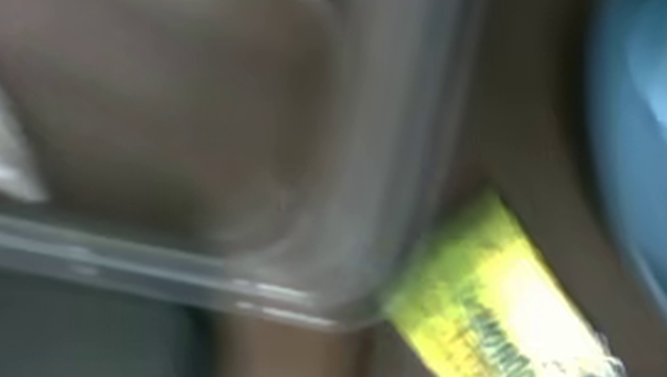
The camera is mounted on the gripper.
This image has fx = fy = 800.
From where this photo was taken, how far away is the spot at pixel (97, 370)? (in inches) Around 10.5 inches
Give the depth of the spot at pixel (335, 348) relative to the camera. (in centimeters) Around 27.9 centimeters
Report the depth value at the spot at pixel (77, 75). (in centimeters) Around 27.7 centimeters
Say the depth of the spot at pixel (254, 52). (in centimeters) Around 28.8 centimeters
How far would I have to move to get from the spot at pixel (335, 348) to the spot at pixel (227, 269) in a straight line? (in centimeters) Around 4.5 centimeters
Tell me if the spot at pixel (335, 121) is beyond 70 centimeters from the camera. No
